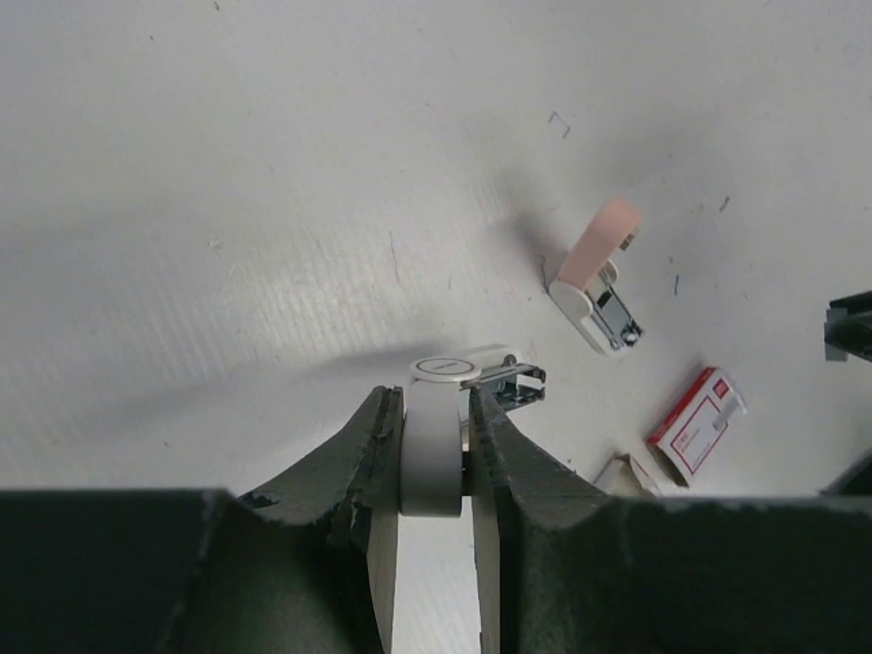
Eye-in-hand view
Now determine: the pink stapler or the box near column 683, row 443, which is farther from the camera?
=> the box
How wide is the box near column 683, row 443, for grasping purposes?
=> 0.035 meters
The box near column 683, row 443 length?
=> 0.068 meters
